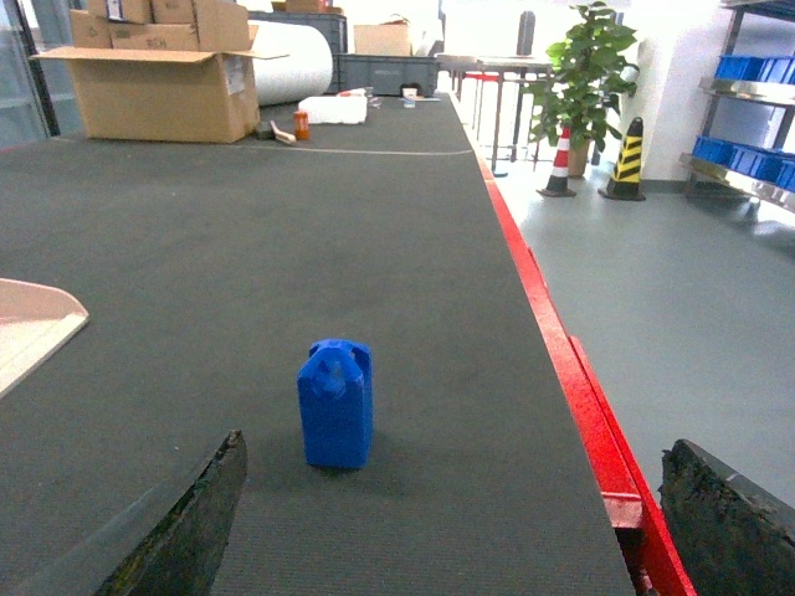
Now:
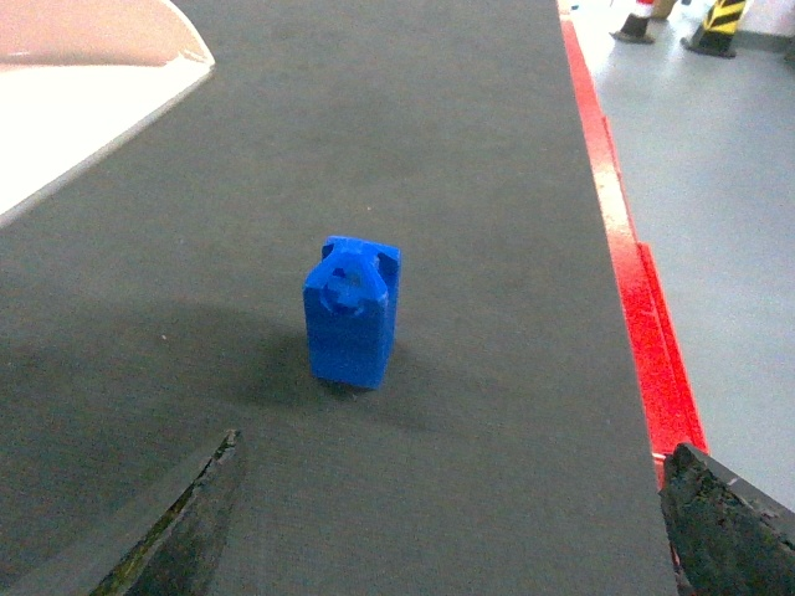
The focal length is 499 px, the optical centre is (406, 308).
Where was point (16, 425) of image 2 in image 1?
[47, 532]
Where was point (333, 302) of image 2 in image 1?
[321, 389]
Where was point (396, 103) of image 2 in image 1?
[358, 255]
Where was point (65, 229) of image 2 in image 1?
[84, 374]
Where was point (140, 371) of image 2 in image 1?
[157, 477]
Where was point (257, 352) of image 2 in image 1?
[257, 451]
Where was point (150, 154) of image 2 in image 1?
[154, 311]
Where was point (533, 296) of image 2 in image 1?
[486, 384]
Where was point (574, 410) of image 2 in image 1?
[530, 466]
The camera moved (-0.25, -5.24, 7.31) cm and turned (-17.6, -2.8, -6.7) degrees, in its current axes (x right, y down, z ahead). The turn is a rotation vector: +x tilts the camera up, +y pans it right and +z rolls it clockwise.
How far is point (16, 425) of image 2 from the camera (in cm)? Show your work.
Match in image 1: (47, 532)
Lens distortion: small
Corrected for the turn = (47, 532) rotated by (17.6, 2.8, 6.7) degrees = (93, 325)
Parallax in y = 325 − 425 = -100 px
Pixels from centre = 325 − 308 = 17 px
Depth = (focal length × move down − pixels from centre × move ahead) / parallax = (499 × (-5.24) − 17 × 7.31) / (-100) = (-2614.76 − 124.27) / (-100) = -2739.03 / (-100) = 27.4 cm
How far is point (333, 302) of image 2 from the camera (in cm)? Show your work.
Match in image 1: (321, 389)
Lens distortion: small
Corrected for the turn = (321, 389) rotated by (17.6, 2.8, 6.7) degrees = (346, 226)
Parallax in y = 226 − 302 = -76 px
Pixels from centre = 226 − 308 = -82 px
Depth = (focal length × move down − pixels from centre × move ahead) / parallax = (499 × (-5.24) − (-82) × 7.31) / (-76) = (-2614.76 − (-599.42)) / (-76) = -2015.34 / (-76) = 26.5 cm
